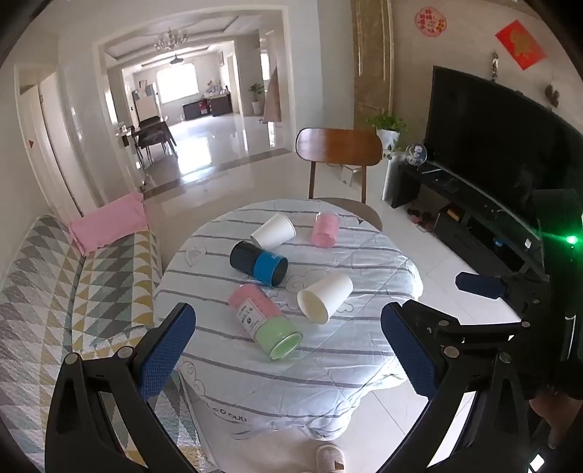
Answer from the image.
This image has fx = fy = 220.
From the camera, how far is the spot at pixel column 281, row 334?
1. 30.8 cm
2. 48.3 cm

1

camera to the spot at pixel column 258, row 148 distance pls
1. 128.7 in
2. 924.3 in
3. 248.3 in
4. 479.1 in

1

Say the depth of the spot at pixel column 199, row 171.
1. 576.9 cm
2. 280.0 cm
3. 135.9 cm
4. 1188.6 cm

2

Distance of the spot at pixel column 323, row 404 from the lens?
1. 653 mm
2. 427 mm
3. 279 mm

3

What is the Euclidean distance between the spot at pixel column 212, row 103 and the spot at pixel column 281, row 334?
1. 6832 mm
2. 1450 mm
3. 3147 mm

1

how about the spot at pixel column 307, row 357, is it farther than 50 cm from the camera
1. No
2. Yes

1

